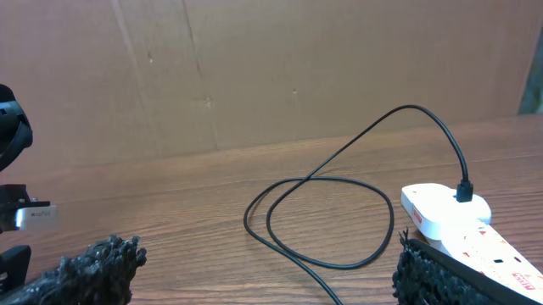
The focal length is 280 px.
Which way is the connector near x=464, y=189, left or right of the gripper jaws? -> Right.
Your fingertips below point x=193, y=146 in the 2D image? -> Yes.
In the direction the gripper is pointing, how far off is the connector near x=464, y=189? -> 171 millimetres.
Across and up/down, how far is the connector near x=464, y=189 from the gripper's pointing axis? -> Right: 202 millimetres and down: 83 millimetres.
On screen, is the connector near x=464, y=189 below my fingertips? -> No.
